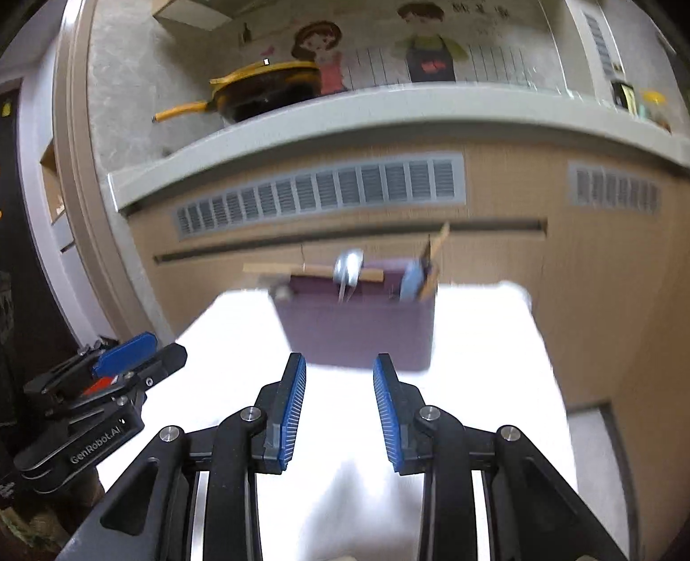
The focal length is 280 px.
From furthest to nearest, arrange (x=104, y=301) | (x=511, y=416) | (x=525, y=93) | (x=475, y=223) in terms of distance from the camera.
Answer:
(x=104, y=301) → (x=475, y=223) → (x=525, y=93) → (x=511, y=416)

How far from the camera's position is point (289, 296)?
0.303 metres

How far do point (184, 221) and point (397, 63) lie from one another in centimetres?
83.2

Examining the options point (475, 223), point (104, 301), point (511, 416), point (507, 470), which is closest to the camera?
point (507, 470)

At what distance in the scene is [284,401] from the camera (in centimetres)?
8.6

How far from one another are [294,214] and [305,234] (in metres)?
0.042

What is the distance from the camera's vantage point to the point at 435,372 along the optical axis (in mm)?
294

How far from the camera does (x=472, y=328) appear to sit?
34.9 centimetres

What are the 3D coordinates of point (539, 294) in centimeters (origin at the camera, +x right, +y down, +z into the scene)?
(35.9, 2.3, 41.5)

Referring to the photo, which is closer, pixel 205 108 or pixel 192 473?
pixel 192 473

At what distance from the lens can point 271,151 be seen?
1.360 feet

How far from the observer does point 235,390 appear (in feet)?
1.034

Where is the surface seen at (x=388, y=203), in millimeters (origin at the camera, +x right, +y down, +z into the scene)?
(68, -121, 417)

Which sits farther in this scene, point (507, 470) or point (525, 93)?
point (525, 93)

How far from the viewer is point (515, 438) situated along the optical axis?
2.41 inches

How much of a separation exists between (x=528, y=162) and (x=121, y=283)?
2.966ft

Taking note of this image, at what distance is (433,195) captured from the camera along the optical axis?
394mm

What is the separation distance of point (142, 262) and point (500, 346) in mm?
831

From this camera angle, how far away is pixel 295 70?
19.55 inches

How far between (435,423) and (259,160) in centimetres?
46.7

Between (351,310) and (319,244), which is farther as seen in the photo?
(319,244)

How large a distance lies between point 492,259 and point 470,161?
0.165 metres

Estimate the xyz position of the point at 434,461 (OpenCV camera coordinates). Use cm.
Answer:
(2.4, 4.8, 5.9)
